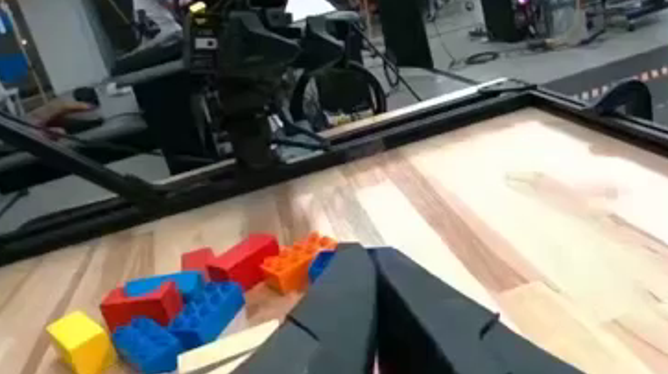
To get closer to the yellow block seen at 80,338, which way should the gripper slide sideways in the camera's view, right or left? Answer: left
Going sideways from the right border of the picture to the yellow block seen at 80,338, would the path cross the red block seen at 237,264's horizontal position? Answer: yes
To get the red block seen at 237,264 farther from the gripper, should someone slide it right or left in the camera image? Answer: left
